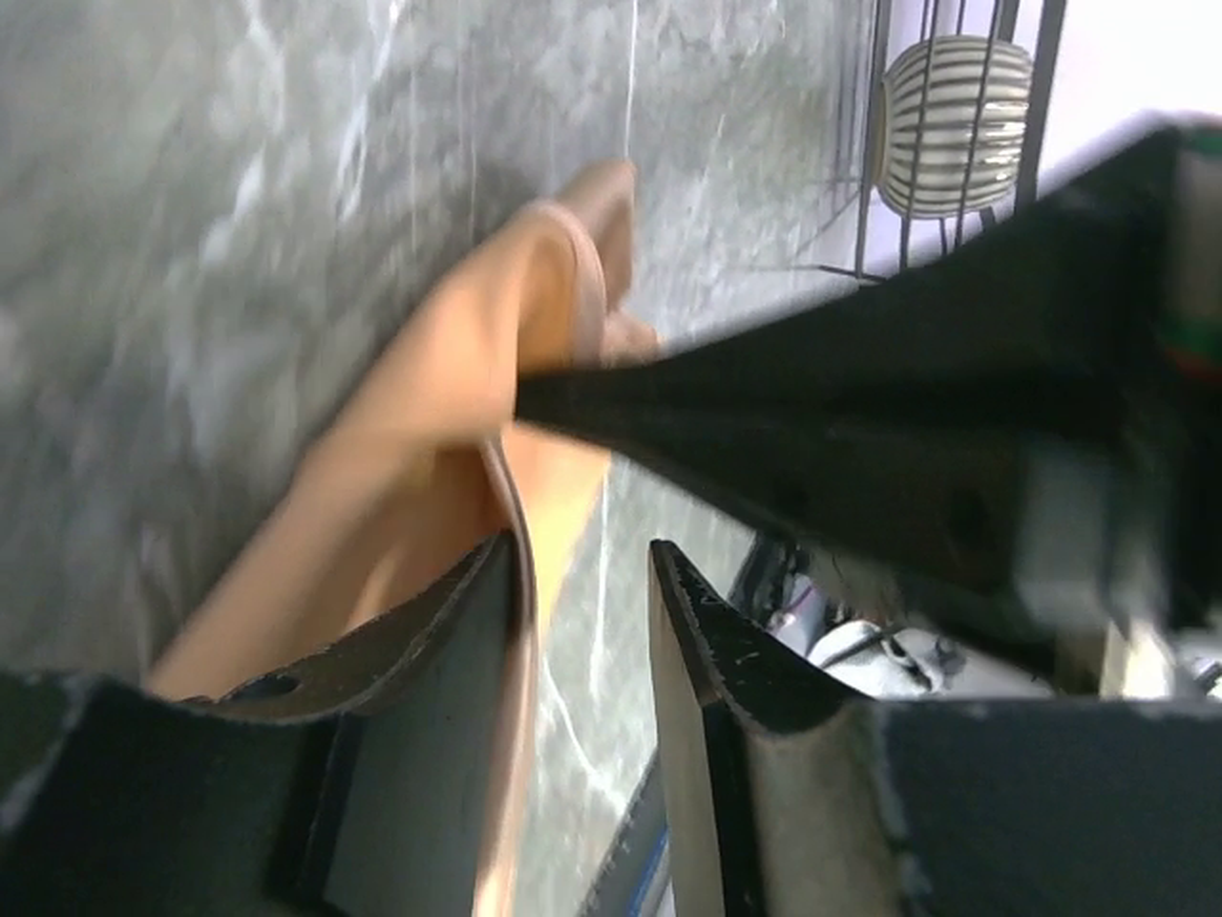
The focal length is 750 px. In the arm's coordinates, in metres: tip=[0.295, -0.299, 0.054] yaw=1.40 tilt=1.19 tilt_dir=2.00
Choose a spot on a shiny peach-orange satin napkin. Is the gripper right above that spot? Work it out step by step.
Shiny peach-orange satin napkin: at (422, 469)
Where the gripper would land: (578, 552)
Error right in the image ≈ -0.017 m
Error up in the image ≈ 0.019 m
Image right, in the arm's axes = (cos(yaw), sin(yaw)) = (cos(1.40), sin(1.40)) = (0.170, 0.985)
Image up, in the arm's axes = (-sin(yaw), cos(yaw)) = (-0.985, 0.170)
Move = error right × image right + error up × image up = -0.017 × (0.170, 0.985) + 0.019 × (-0.985, 0.170) = (-0.022, -0.014) m
Goal = tip + move = (0.295, -0.299) + (-0.022, -0.014) = (0.273, -0.313) m
Length of the move = √((-0.022)² + (-0.014)²) = 0.026 m
Lined up (within 0.02 m)? 0.026 ≥ 0.02, so no
